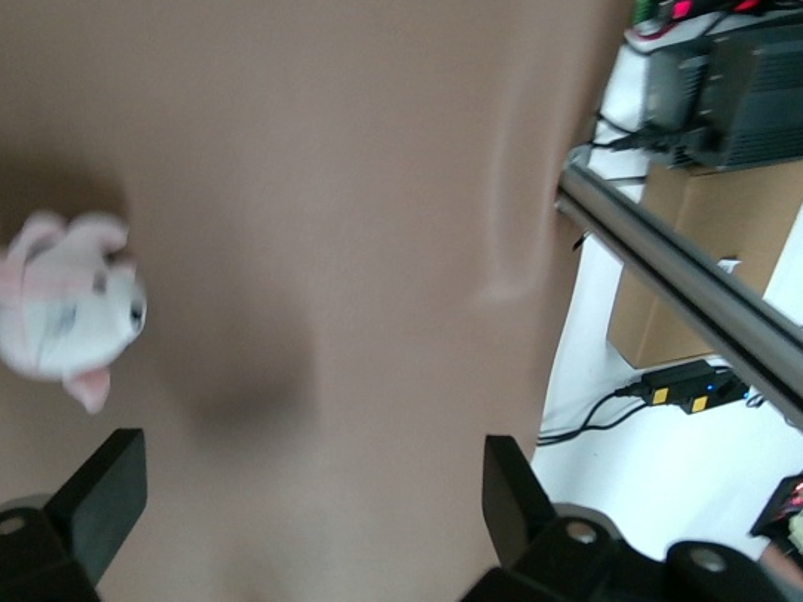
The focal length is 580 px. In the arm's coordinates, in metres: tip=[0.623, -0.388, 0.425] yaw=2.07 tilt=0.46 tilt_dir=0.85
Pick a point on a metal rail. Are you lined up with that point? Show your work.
Metal rail: at (673, 291)
Where the gripper would land: (258, 101)
Offset right in the image: about 0.336 m
Offset up in the image: about -0.144 m
Image right, in the arm's axes = (cos(yaw), sin(yaw)) = (cos(2.07), sin(2.07)) = (-0.479, 0.878)
Image up, in the arm's axes = (-sin(yaw), cos(yaw)) = (-0.878, -0.479)
Move = offset right * image right + offset up * image up = 0.336 * (-0.479, 0.878) + (-0.144) * (-0.878, -0.479) = (-0.035, 0.364) m
New position = tip + move = (0.623, -0.388) + (-0.035, 0.364) = (0.588, -0.024) m
Distance to move = sqrt((-0.035)^2 + 0.364^2) = 0.366 m
Lined up (within 0.02 m)? 0.366 >= 0.02, so no
